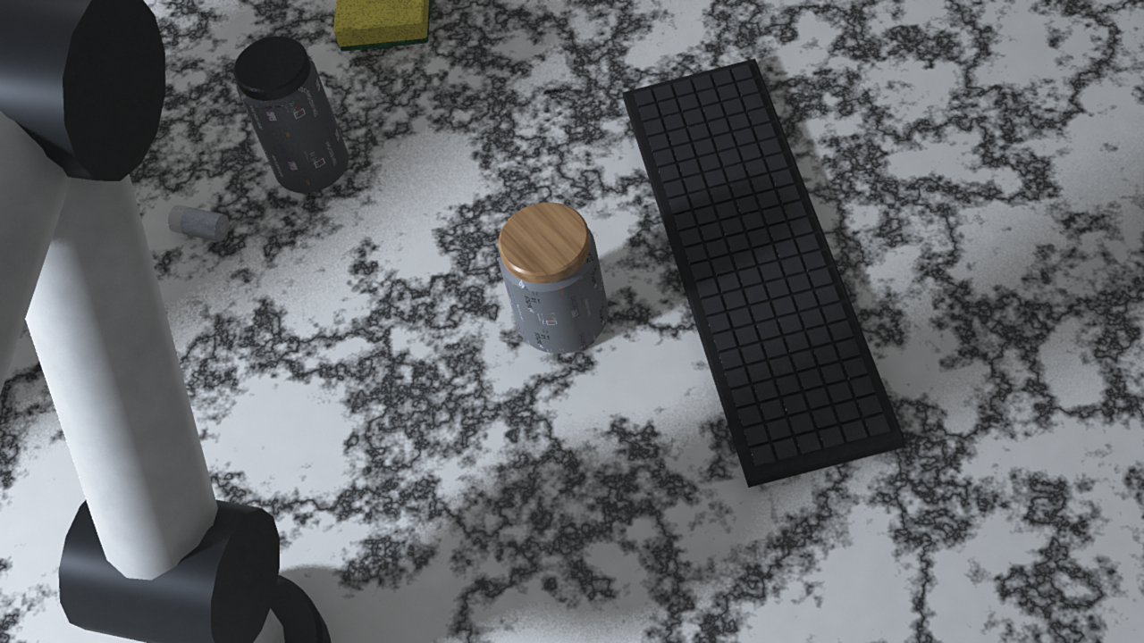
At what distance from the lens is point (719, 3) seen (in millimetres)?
1629

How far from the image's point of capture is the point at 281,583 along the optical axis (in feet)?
4.25

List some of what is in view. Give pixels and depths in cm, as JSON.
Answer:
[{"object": "keyboard", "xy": [760, 277], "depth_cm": 142.3}, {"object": "jar", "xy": [552, 278], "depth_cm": 133.1}]

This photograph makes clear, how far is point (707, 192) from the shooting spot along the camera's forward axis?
148.2 cm

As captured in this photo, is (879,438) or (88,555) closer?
(88,555)

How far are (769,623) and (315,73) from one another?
62.5 cm

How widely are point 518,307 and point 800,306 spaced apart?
238 millimetres

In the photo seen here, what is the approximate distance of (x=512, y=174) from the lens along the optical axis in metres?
1.54

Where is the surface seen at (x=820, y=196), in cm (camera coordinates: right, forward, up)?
(22.3, 148.1, 11.2)

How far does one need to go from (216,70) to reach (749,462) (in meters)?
0.71

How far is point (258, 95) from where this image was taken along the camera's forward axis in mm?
1447

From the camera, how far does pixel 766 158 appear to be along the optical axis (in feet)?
4.89

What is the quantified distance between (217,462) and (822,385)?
514mm

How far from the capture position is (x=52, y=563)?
1374mm

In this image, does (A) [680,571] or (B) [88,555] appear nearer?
(B) [88,555]

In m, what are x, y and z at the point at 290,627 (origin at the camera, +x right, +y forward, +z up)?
(-0.216, 1.274, -0.235)

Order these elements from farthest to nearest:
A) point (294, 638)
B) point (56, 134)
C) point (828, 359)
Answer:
1. point (828, 359)
2. point (294, 638)
3. point (56, 134)

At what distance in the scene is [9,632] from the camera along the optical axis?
1.34 m
